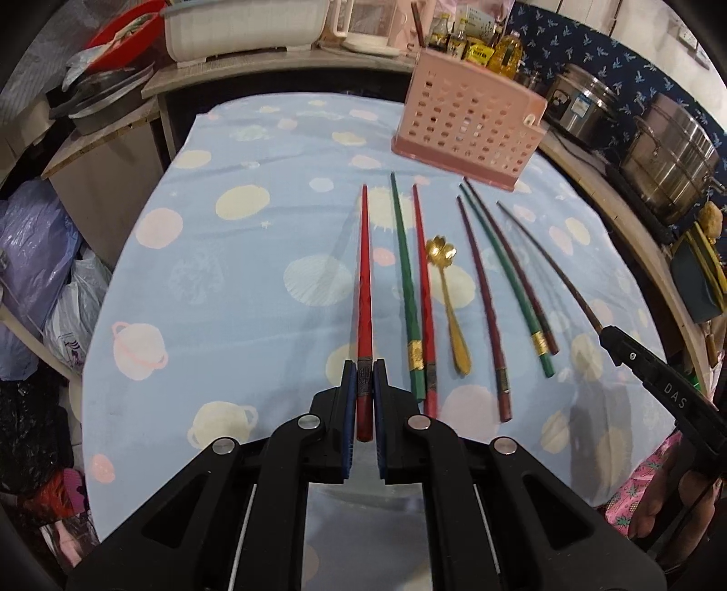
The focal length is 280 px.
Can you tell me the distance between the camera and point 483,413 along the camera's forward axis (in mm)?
164

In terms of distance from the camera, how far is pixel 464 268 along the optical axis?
234 mm

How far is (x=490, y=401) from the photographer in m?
0.170

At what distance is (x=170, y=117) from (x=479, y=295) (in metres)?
0.677

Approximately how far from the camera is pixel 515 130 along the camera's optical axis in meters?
0.266

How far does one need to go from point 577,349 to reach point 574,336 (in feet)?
0.047

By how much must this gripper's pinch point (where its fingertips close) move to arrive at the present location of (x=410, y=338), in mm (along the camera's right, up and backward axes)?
(31, 6, -53)

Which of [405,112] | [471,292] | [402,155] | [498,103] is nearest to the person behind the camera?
[471,292]

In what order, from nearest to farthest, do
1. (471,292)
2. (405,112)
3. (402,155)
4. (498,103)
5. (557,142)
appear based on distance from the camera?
(471,292) → (498,103) → (405,112) → (402,155) → (557,142)

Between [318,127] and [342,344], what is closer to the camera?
[342,344]

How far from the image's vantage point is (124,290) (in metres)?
0.156

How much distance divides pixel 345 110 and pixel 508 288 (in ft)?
1.237

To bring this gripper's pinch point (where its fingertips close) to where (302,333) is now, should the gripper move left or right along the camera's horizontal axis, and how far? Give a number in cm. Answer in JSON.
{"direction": "left", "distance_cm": 3.9}

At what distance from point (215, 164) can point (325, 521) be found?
33.9cm

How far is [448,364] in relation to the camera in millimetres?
181

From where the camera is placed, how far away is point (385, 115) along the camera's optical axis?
40.6 cm

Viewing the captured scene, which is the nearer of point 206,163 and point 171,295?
point 171,295

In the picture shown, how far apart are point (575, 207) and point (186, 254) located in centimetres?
57.8

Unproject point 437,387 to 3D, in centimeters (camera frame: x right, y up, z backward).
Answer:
(4.8, -5.9, -17.1)

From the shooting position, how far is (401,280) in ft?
0.699

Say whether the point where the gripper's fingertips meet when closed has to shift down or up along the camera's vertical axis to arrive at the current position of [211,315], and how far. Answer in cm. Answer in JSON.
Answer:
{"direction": "up", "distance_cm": 2.1}

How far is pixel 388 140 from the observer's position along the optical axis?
0.348m

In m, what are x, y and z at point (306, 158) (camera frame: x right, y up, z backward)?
(-0.065, 0.155, -0.286)

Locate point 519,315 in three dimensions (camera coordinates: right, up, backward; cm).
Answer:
(13.5, -1.8, -21.7)

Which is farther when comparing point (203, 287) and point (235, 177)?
point (235, 177)

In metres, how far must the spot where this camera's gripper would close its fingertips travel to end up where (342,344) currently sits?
0.048
